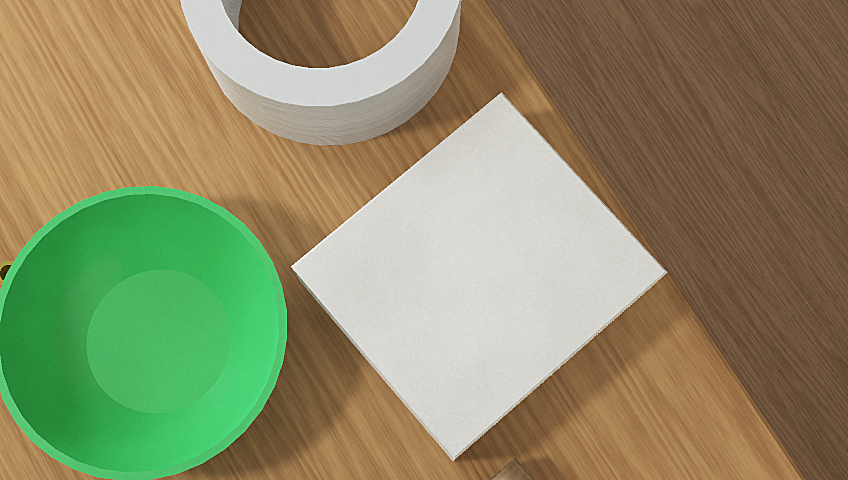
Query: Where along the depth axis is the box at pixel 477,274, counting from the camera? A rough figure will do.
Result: 42 cm.
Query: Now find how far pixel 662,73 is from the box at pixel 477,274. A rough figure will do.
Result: 98 cm.
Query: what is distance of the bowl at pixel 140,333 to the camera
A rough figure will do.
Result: 44 cm.
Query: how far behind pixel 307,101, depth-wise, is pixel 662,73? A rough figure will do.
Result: 92 cm.
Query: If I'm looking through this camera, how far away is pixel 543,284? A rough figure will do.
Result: 42 cm.
